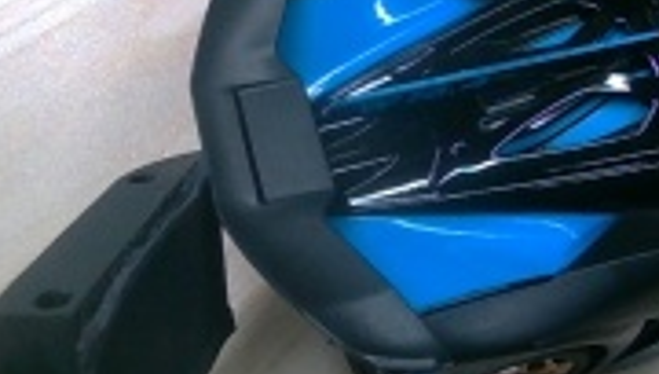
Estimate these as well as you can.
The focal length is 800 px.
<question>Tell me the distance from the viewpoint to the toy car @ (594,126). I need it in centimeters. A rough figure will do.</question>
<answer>9 centimeters</answer>
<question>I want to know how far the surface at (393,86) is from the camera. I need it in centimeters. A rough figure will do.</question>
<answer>9 centimeters</answer>
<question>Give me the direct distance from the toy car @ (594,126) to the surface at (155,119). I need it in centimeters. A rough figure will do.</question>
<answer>8 centimeters</answer>
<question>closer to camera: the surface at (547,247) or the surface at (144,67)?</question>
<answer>The surface at (547,247)</answer>
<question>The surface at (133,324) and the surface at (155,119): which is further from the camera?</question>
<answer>The surface at (155,119)</answer>
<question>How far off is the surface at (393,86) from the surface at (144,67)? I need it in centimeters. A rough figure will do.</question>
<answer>7 centimeters</answer>
